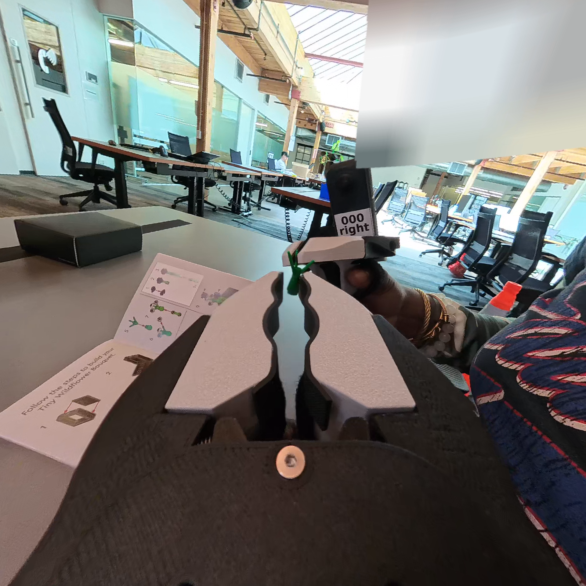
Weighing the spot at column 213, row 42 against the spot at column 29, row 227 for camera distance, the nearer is the spot at column 29, row 227.
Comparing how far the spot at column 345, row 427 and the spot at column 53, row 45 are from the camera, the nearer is the spot at column 345, row 427.
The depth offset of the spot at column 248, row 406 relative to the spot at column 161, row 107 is -4.68 meters.
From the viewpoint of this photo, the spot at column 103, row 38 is 3.97 meters away.
